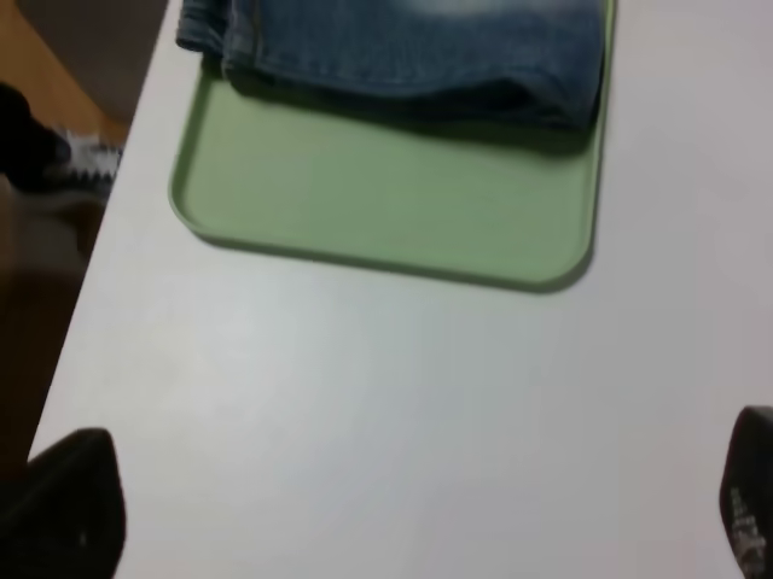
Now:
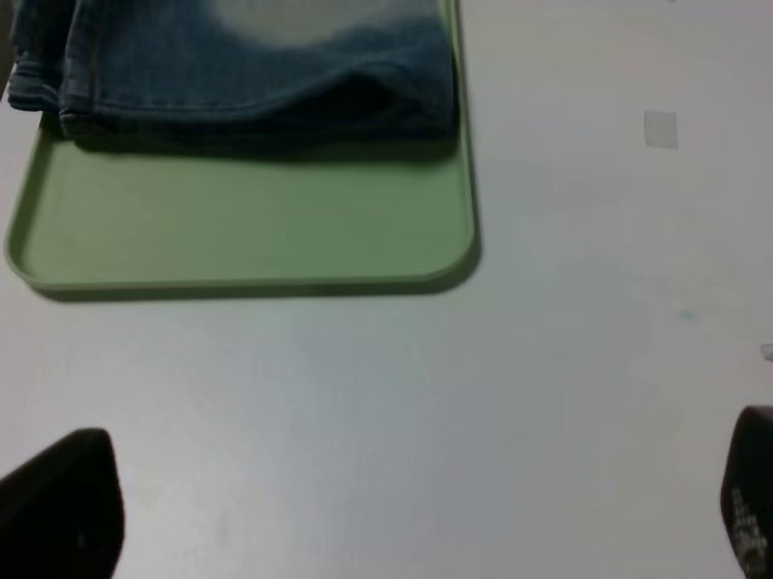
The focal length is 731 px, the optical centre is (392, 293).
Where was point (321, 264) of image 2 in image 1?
[443, 252]
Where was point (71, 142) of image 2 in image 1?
[228, 83]
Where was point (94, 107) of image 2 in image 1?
[256, 64]
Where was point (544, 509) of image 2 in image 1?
[603, 515]
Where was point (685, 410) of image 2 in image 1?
hidden
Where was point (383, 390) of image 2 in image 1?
[482, 382]
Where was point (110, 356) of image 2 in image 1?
[254, 307]
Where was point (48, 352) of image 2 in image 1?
[203, 294]
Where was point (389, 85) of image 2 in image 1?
[536, 88]
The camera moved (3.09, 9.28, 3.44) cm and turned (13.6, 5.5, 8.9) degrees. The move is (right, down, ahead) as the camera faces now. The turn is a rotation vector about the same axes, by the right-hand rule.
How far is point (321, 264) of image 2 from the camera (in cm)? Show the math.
Same point in image 1: (443, 252)
Lens distortion: small
Corrected for the turn = (443, 252) rotated by (-13.6, -5.5, -8.9) degrees = (380, 424)
Parallax in y = 424 - 264 = 160 px
Pixels from centre = 424 - 293 = 131 px
Depth = (focal length * move down - pixels from centre * move ahead) / parallax = (731 * 9.28 - 131 * 3.44) / 160 = (6783.68 - 450.64) / 160 = 6333.04 / 160 = 39.6 cm
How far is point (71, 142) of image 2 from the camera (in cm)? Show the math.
Same point in image 1: (228, 83)
Lens distortion: small
Corrected for the turn = (228, 83) rotated by (-13.6, -5.5, -8.9) degrees = (142, 291)
Parallax in y = 291 - 142 = 149 px
Pixels from centre = 291 - 293 = -2 px
Depth = (focal length * move down - pixels from centre * move ahead) / parallax = (731 * 9.28 - (-2) * 3.44) / 149 = (6783.68 - (-6.88)) / 149 = 6790.56 / 149 = 45.6 cm
